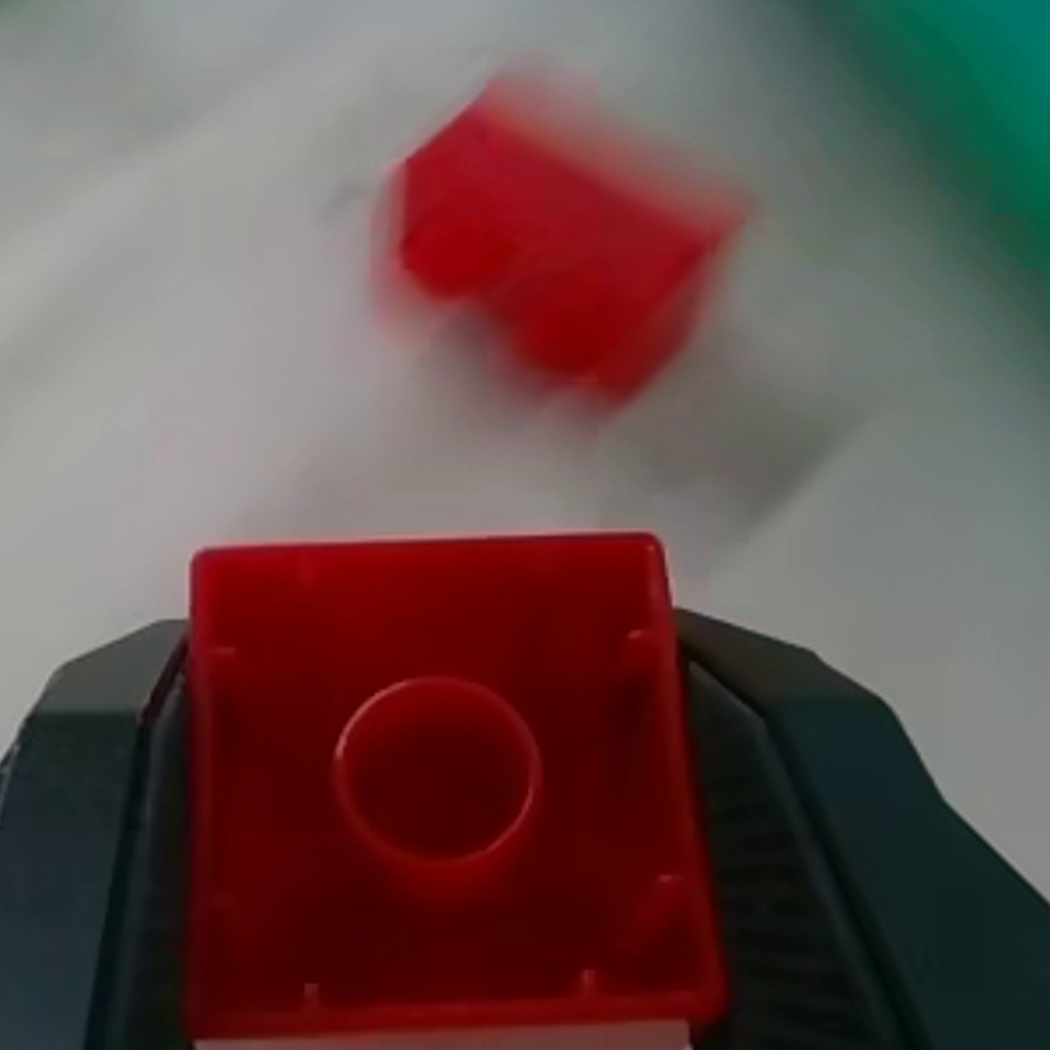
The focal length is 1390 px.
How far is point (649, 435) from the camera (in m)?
0.152
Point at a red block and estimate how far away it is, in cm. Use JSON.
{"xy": [540, 218], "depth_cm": 14.4}
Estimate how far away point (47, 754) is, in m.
0.075
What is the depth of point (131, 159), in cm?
17.6
